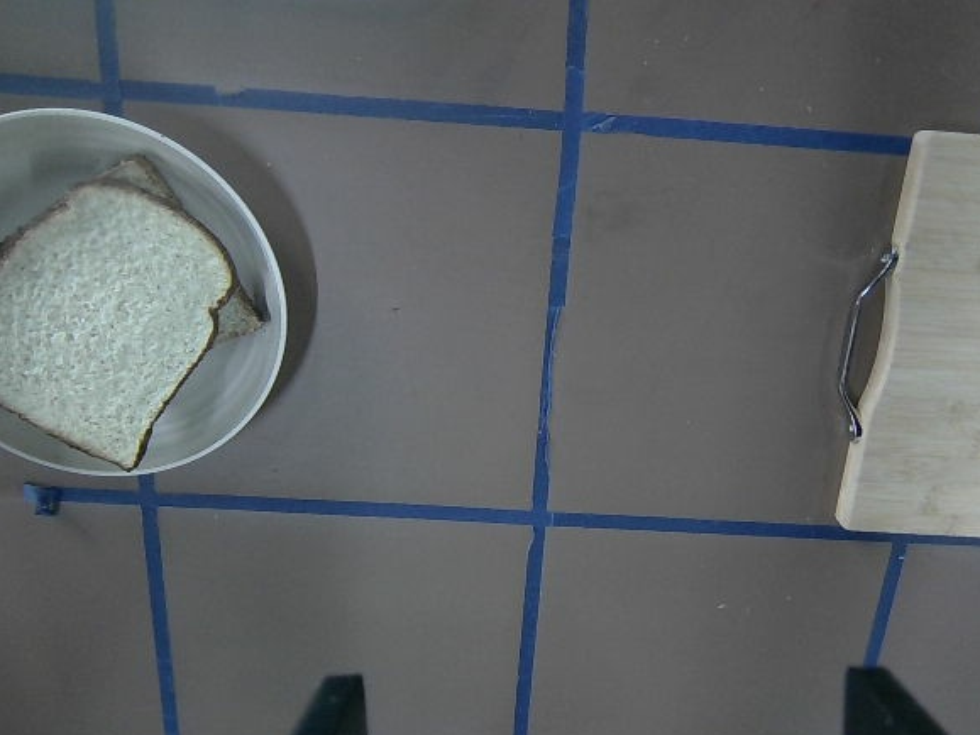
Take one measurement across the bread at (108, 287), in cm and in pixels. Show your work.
Real size ≈ 13.6 cm
Opposite edges: (34, 422), (158, 199)
Apparent size = sqrt((158 - 34)^2 + (422 - 199)^2) = 255 px
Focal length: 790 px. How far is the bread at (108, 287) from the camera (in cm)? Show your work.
Depth = focal length * real size / apparent size = 790 * 13.6 / 255 = 42.1 cm
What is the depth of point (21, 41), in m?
0.405
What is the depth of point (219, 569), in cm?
50.4
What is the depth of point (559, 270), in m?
0.450
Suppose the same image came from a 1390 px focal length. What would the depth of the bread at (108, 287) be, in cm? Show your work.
Depth = focal length * real size / apparent size = 1390 * 13.6 / 255 = 74.1 cm
